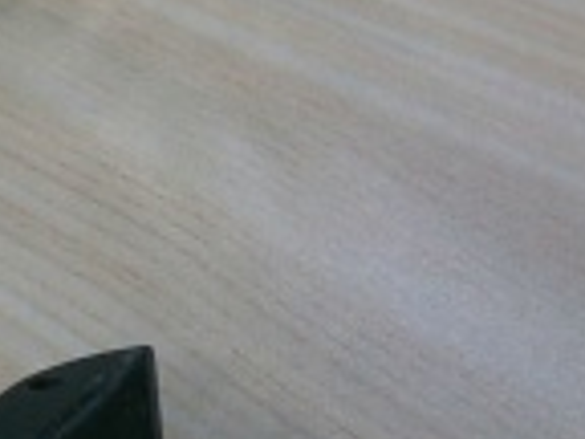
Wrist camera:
quick q: pixel [562, 136] farther from cam than pixel [58, 432]? Reply YES or NO.
Answer:
YES
quick q: pixel [477, 274] farther from cam than pixel [6, 213]? Reply YES or NO.
Answer:
NO
does pixel [347, 180] sit further than 70 mm away from the lens
Reply YES or NO.
Answer:
YES
Give an estimate of the distance between pixel [477, 87] and pixel [477, 274]. In millimetres, please.
Answer:
35 mm
the camera and pixel [302, 233] less than 300 mm apart? Reply YES or NO.
Answer:
YES
Estimate the camera's range to pixel [477, 87]. In millimetres, please.
Answer:
144 mm
Find the real distance, not the image one, between pixel [562, 136] and pixel [302, 233]. In millimetres, please.
Answer:
43 mm
